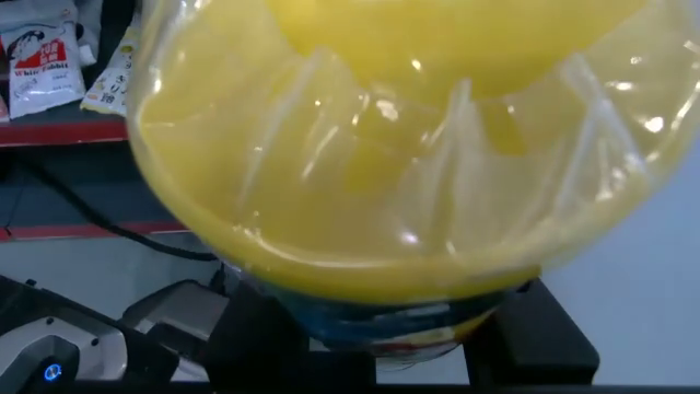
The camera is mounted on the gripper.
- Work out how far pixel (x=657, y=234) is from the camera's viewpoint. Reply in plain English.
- Close to 108.5 cm.
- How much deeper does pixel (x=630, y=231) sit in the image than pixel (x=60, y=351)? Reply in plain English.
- Just about 71.0 cm.
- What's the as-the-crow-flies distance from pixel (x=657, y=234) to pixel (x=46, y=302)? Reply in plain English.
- 145.2 cm
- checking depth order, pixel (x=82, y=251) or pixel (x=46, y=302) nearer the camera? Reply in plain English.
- Should be pixel (x=46, y=302).
